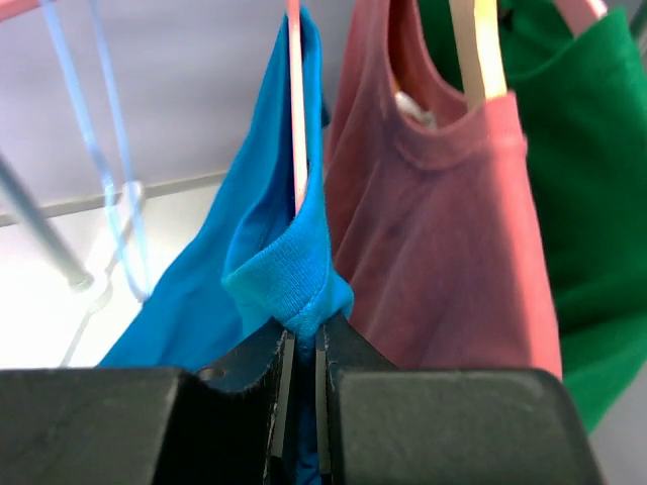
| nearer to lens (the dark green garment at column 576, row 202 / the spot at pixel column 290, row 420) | the spot at pixel column 290, row 420 |
